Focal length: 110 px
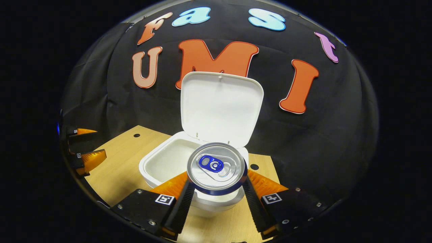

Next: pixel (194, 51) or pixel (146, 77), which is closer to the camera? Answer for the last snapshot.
Looks like pixel (194, 51).
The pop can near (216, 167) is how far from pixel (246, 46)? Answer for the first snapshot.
Roughly 48.2cm in a straight line.
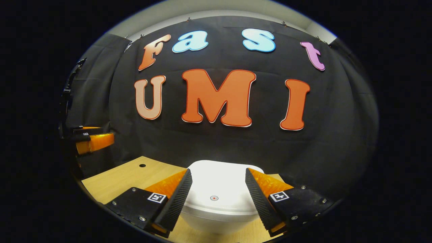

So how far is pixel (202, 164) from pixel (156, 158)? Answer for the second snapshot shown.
Roughly 59.7cm in a straight line.
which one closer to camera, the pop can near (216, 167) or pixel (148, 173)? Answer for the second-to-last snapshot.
It's the pop can near (216, 167).
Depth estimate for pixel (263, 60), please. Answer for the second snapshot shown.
Estimated at 40.3cm.
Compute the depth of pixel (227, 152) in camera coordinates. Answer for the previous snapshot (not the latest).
Looks like 11.8cm.
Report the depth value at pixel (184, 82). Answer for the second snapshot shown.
It's roughly 50.2cm from the lens.
